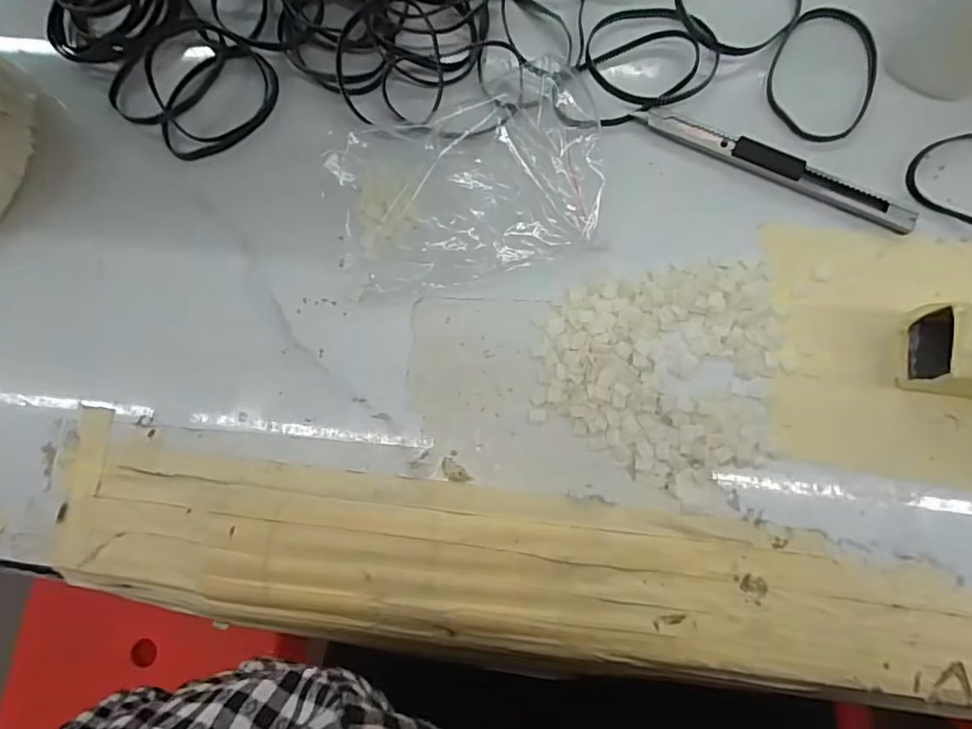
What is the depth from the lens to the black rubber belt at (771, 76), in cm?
26.1
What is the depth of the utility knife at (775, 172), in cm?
25.4
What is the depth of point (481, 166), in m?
0.251
